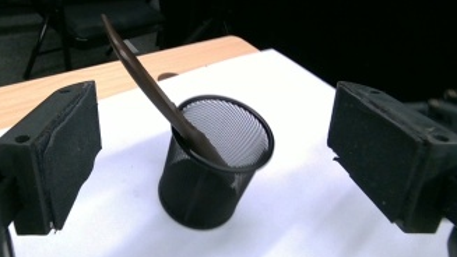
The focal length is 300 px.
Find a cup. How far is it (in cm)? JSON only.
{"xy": [203, 185], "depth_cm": 24.9}
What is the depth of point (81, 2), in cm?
107.0
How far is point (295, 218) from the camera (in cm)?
32.2
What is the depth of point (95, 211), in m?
0.281
